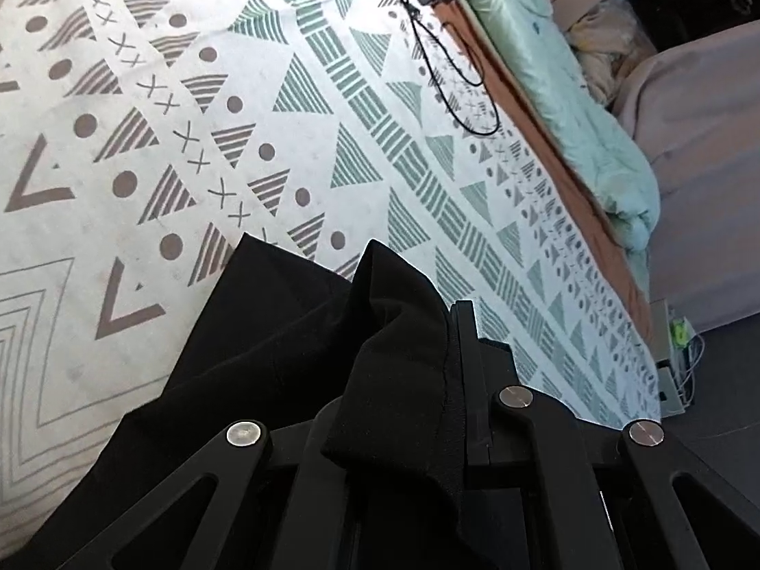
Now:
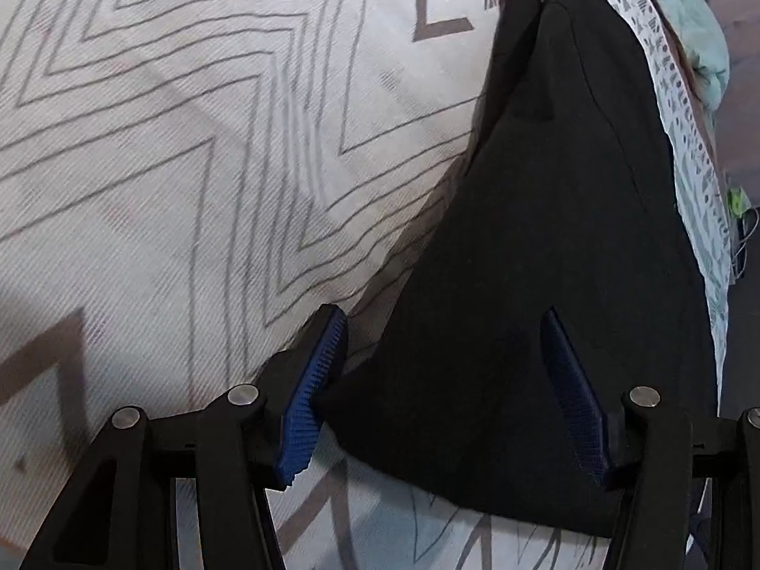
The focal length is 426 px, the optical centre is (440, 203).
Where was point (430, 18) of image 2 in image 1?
[115, 315]
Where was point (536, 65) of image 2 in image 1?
[224, 343]
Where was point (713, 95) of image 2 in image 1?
[637, 237]
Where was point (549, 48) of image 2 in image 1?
[250, 320]
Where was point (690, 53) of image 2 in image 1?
[605, 201]
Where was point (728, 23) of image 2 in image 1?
[657, 155]
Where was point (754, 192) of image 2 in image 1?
[700, 318]
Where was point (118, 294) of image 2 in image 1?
out of view
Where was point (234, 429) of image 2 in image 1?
on the gripper
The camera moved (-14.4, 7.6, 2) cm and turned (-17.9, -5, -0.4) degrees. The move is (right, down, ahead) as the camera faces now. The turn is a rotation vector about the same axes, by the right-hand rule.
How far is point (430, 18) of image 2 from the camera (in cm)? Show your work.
Match in image 1: (115, 315)
Lens distortion: too large to triangulate
Depth ≈ 16.5 cm
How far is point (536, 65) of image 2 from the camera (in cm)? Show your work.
Match in image 1: (224, 343)
Lens distortion: too large to triangulate
Depth ≈ 19.8 cm
